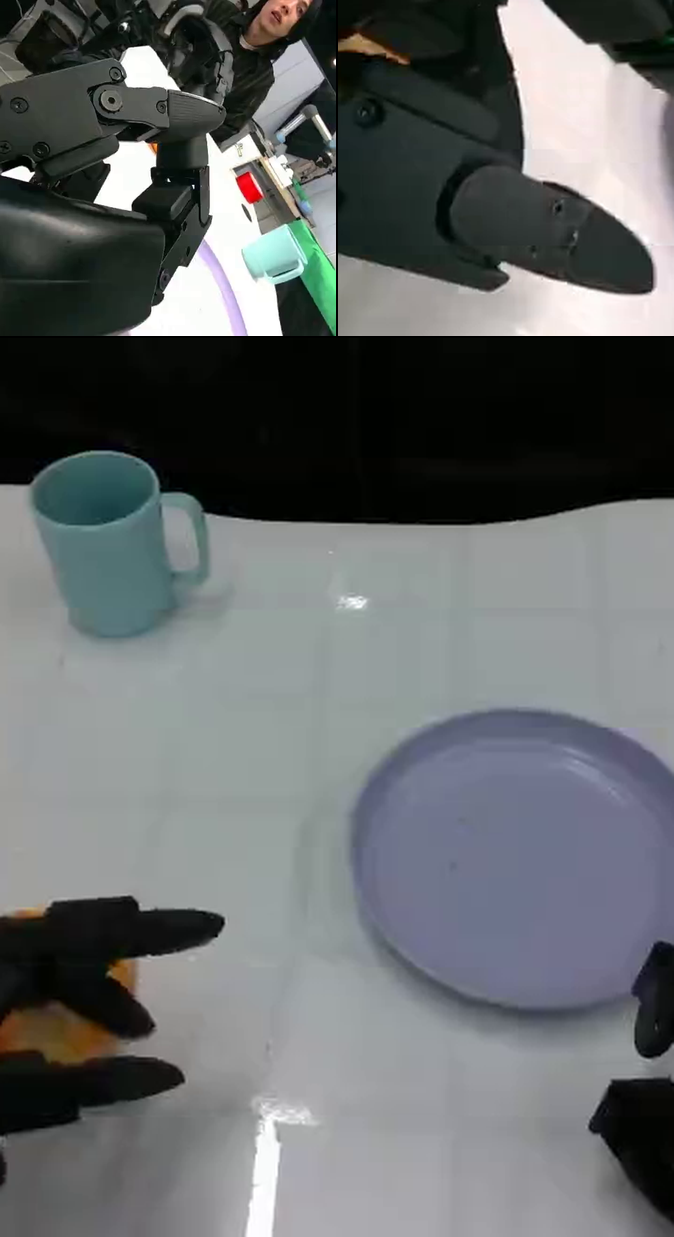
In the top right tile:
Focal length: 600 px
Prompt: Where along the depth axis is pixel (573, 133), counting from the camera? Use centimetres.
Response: 26.8

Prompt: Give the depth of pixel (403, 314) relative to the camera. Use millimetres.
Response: 194

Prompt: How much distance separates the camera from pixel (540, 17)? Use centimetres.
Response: 29.4

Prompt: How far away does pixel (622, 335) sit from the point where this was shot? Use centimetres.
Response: 23.1

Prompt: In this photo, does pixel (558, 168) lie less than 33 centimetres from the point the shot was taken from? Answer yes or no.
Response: yes

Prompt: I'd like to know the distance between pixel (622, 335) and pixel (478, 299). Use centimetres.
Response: 6.1

